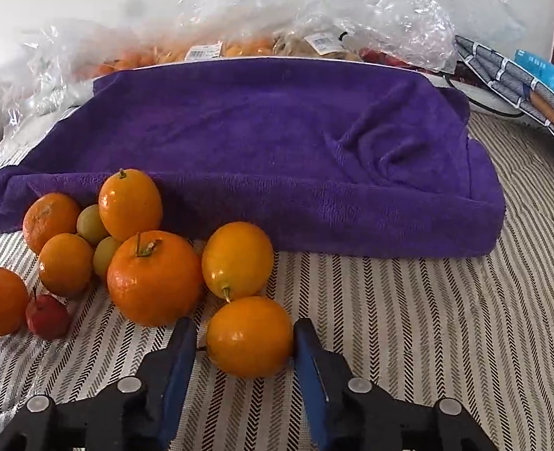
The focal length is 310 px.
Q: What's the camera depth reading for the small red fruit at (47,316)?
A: 4.5 inches
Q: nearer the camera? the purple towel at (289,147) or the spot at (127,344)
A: the spot at (127,344)
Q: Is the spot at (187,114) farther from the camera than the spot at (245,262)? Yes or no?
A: yes
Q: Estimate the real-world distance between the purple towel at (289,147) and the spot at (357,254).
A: 3.9 inches
